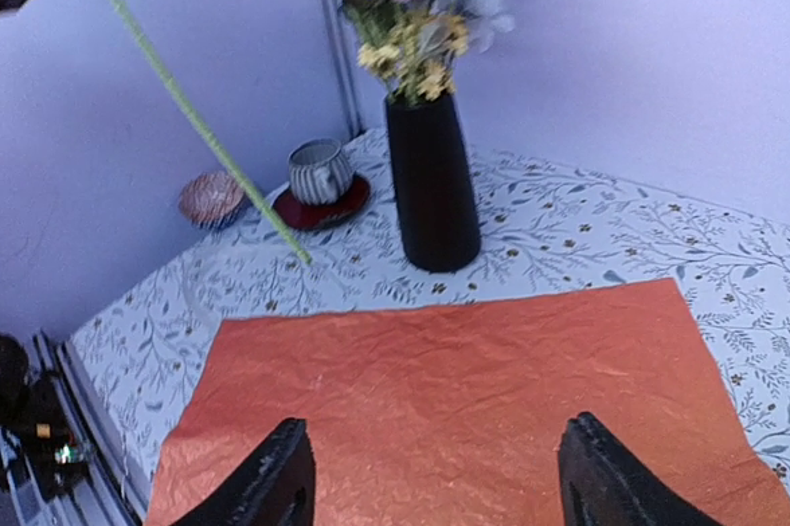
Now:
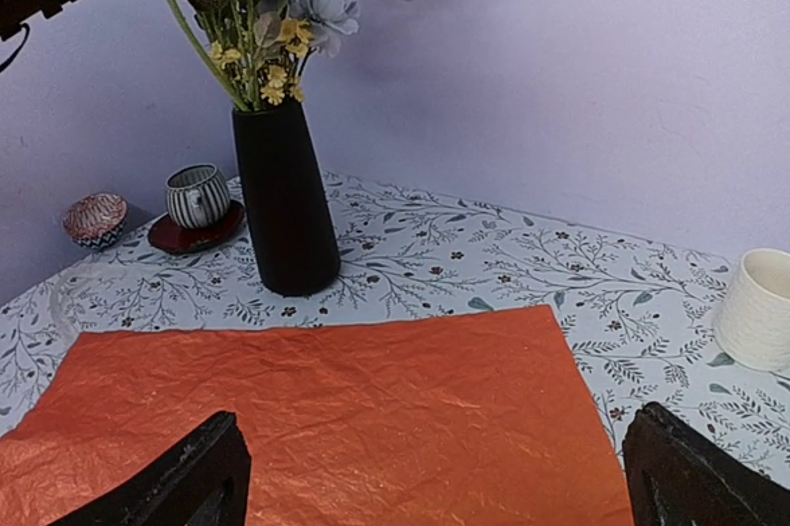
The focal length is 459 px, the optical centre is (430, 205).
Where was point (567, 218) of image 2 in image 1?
[677, 189]
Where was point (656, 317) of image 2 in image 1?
[762, 291]
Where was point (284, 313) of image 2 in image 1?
[434, 290]
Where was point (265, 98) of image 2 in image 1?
[422, 94]
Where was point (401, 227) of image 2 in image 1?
[526, 198]
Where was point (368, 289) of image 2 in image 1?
[510, 263]
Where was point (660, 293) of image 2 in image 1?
[764, 267]
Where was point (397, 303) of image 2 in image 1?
[540, 277]
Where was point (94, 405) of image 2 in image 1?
[259, 395]
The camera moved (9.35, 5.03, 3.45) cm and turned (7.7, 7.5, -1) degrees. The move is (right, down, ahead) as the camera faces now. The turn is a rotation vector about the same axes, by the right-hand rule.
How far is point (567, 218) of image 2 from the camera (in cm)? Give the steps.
Same point in image 1: (677, 189)
Lens distortion: too large to triangulate
Estimated depth ≈ 61.9 cm
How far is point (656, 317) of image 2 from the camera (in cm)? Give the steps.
Same point in image 1: (762, 291)
Lens distortion: too large to triangulate
Estimated depth ≈ 43.2 cm
